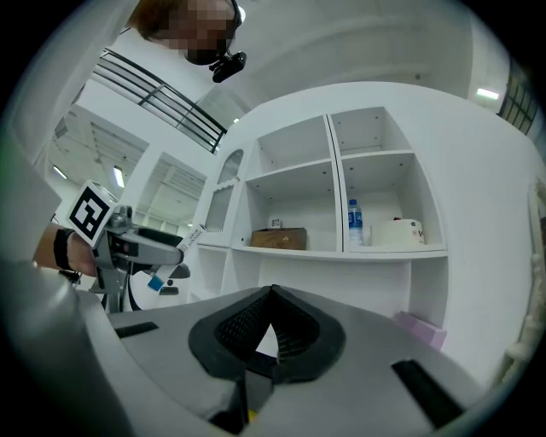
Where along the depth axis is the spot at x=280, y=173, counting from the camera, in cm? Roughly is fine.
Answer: 51 cm.
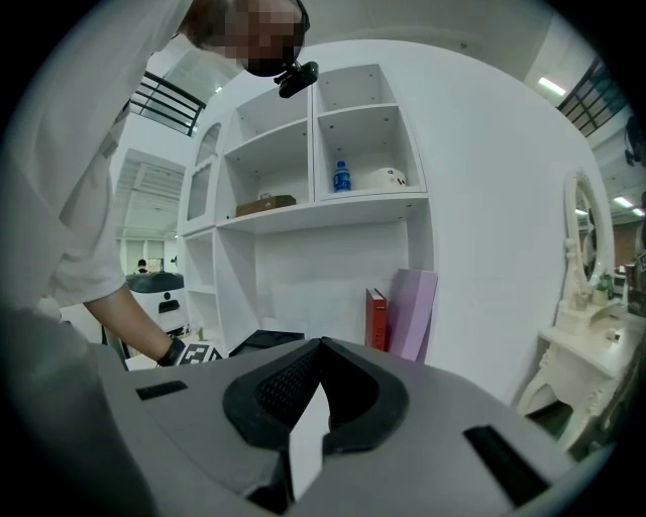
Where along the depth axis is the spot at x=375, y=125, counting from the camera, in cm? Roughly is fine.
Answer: 41 cm.
